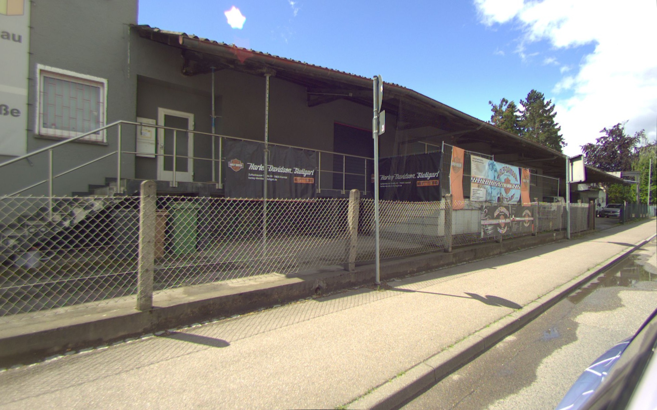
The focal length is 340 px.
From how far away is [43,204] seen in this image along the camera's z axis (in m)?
6.86

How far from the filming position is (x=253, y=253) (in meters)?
7.38

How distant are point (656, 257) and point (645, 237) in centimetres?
704

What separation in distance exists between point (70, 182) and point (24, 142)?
1.04 m

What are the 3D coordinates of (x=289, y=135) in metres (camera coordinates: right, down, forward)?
(-1.12, -2.07, 11.07)

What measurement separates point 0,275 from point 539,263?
10.2 m

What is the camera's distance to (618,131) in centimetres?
6382

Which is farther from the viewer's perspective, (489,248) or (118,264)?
(489,248)

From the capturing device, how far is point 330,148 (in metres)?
12.2

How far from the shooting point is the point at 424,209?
9.75 metres

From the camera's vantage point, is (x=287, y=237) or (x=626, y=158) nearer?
(x=287, y=237)

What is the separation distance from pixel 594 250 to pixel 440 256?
6496 mm

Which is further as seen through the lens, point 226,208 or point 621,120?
point 621,120

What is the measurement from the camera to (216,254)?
707cm

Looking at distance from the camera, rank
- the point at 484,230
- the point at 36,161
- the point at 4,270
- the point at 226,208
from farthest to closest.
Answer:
the point at 226,208 → the point at 484,230 → the point at 36,161 → the point at 4,270

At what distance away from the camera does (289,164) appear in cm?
896

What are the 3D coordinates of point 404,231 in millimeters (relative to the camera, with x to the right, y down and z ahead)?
(2426, 886, 10285)

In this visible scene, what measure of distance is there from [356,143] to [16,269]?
10750mm

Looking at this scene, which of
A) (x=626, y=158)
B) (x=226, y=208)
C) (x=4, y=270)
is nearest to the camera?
(x=4, y=270)

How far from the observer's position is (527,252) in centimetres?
949

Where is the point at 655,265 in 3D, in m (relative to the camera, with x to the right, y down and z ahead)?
(8.31, 1.56, 8.52)

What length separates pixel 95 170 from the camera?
7.52 m

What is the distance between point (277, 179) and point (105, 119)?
408 centimetres
